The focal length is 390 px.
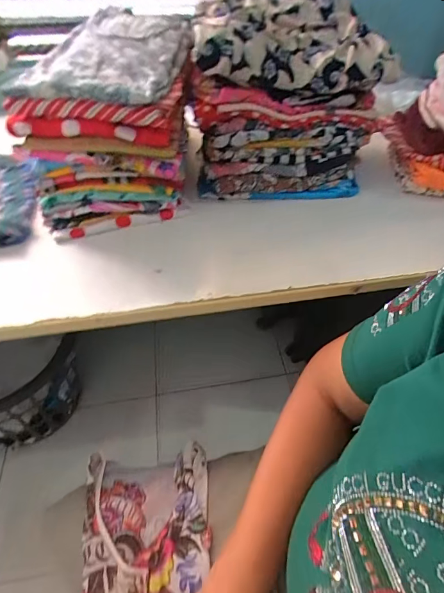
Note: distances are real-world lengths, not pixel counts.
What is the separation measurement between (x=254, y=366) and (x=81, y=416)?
1.676ft

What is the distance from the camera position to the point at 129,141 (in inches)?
18.32

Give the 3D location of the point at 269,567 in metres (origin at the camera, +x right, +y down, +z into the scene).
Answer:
(0.045, 0.253, 0.356)

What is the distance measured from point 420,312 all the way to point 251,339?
84.9 centimetres

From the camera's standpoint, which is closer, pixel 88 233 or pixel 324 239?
pixel 88 233

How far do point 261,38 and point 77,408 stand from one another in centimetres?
98.5

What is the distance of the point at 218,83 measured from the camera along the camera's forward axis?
50.5 cm

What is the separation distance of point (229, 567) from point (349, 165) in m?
0.54

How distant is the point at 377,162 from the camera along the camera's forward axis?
590 millimetres

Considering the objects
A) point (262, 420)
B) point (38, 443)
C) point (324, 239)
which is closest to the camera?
point (324, 239)

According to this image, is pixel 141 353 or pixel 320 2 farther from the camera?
pixel 141 353

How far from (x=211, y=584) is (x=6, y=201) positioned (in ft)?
1.87

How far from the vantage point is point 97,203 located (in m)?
0.54

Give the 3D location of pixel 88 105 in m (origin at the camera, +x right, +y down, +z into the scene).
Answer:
(-0.145, -0.209, 0.434)

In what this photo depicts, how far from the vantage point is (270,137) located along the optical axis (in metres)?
0.54

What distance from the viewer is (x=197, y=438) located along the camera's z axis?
112.4 cm

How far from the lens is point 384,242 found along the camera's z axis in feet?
2.06

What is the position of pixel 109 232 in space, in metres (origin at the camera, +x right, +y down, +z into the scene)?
(-0.163, -0.092, 0.571)

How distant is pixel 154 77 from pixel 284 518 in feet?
1.64

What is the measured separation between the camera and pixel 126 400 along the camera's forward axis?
113.2 cm

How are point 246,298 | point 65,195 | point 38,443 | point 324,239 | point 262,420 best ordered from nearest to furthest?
point 246,298, point 65,195, point 324,239, point 38,443, point 262,420

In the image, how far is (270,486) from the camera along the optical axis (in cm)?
38.1

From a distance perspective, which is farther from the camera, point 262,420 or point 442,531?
point 262,420
